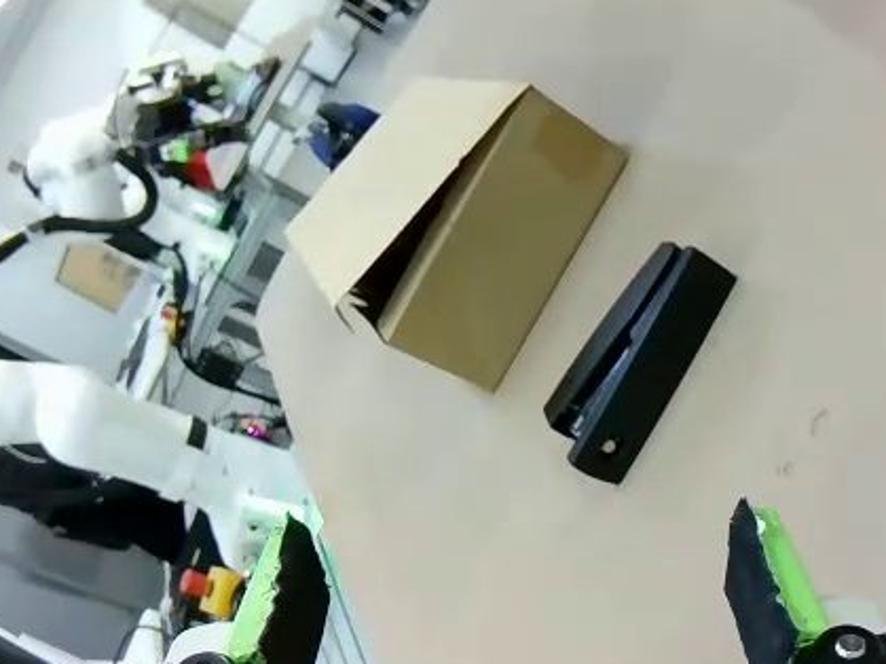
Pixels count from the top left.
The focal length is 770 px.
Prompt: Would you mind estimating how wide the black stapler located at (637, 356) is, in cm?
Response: 5 cm.

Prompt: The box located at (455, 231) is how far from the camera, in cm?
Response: 47 cm.

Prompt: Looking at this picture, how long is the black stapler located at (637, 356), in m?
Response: 0.12 m.

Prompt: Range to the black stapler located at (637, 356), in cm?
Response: 36 cm.

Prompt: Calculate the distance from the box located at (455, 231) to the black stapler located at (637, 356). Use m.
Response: 0.16 m.

